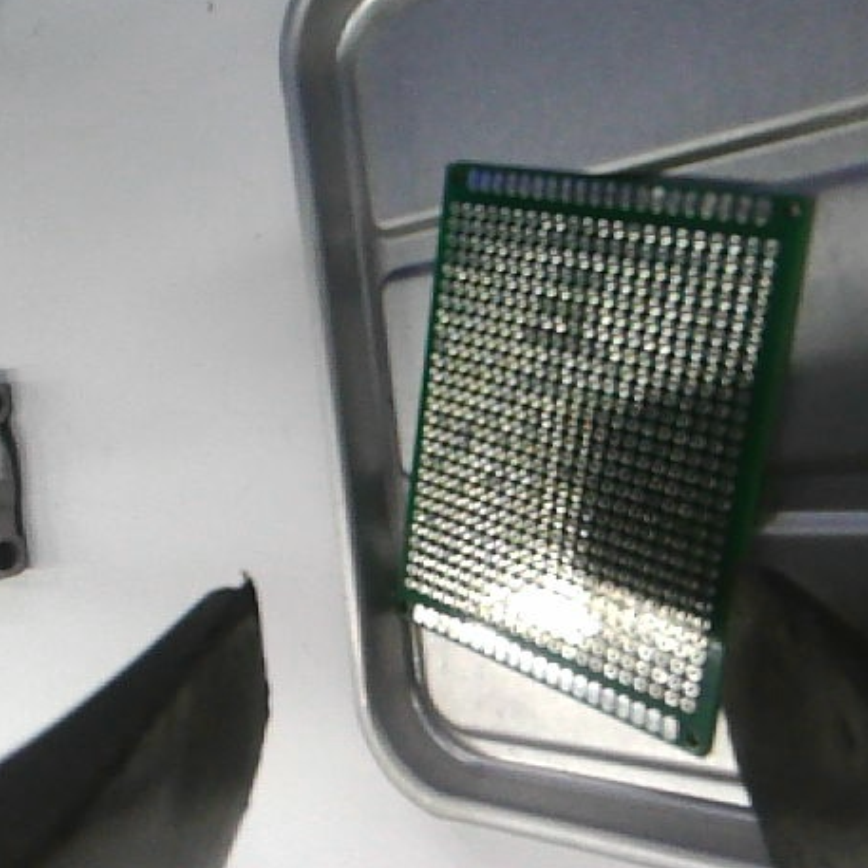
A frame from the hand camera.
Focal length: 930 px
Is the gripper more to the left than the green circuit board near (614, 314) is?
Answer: yes
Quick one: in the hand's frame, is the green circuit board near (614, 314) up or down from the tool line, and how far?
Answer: up by 34 mm
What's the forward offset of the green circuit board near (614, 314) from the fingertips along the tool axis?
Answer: 34 mm
